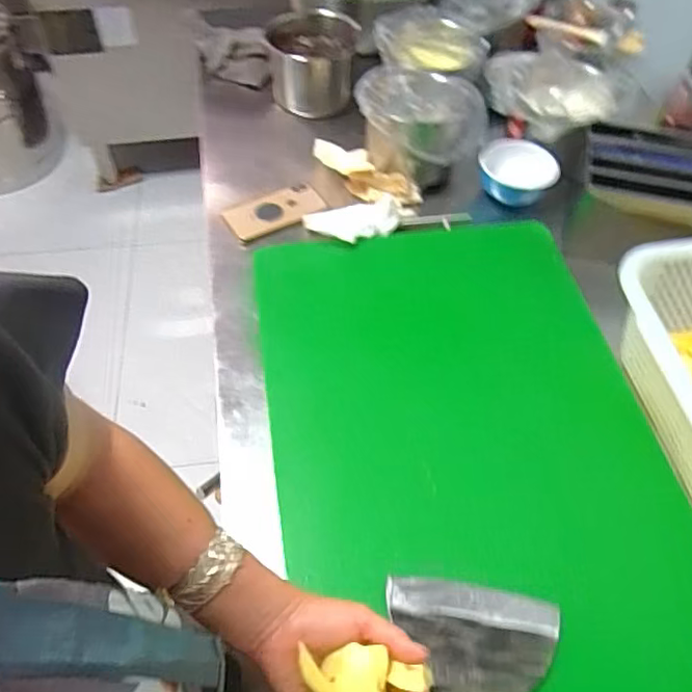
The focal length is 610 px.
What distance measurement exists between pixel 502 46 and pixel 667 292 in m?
0.580

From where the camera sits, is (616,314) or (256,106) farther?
(256,106)

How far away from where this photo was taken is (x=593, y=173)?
75.8 centimetres

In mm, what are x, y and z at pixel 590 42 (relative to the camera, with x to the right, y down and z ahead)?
(373, -463, 926)

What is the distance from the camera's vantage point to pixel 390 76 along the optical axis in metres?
0.898

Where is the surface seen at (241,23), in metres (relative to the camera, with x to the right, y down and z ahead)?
(-0.188, -0.582, 1.095)

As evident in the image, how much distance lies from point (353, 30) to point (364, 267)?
0.446 m

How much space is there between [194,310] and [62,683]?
6.337 ft

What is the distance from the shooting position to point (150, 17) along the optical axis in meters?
1.488

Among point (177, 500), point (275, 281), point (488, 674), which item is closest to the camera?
point (177, 500)

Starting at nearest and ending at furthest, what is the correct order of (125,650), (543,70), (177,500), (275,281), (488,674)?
(125,650) < (177,500) < (488,674) < (275,281) < (543,70)

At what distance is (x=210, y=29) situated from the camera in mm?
1107

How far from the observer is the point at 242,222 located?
2.735ft

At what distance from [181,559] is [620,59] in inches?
36.75

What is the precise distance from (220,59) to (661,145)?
2.390 ft

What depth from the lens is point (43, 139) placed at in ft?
6.026

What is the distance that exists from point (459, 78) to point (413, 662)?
2.579ft

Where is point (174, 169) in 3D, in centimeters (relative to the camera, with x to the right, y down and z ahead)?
(-53.1, -54.4, 187.3)

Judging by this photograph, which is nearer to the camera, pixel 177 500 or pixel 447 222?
pixel 177 500

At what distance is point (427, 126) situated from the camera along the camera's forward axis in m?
0.817

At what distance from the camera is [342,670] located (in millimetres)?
428

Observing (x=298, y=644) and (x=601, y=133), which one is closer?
(x=298, y=644)

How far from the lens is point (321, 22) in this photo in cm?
99.5
